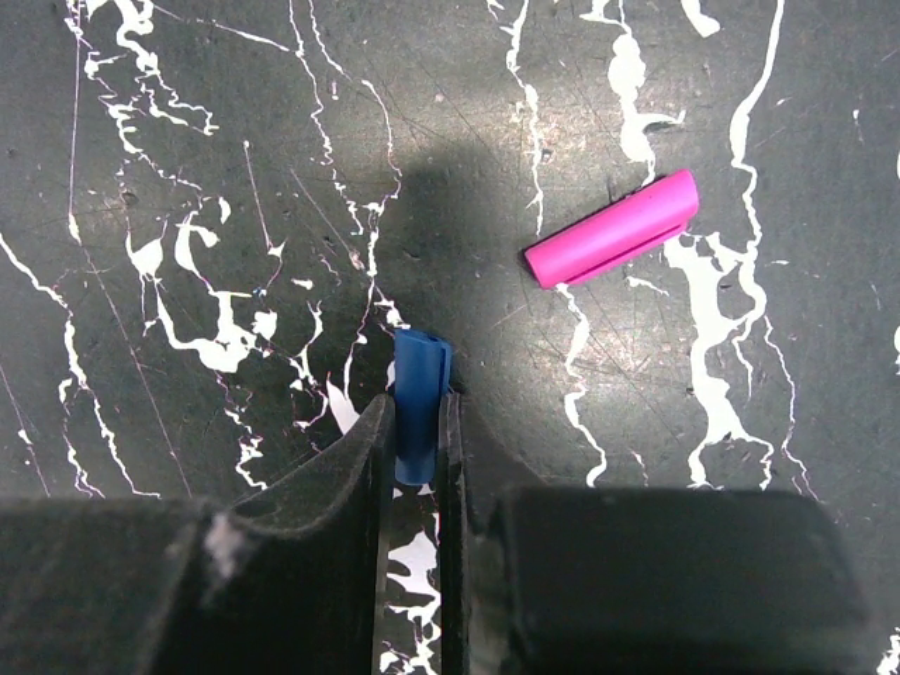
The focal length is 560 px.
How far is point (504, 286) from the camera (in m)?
0.143
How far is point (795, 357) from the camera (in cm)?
14.8
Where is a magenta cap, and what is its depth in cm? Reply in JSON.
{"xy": [651, 217], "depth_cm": 12.8}
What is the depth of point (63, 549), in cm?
3.1
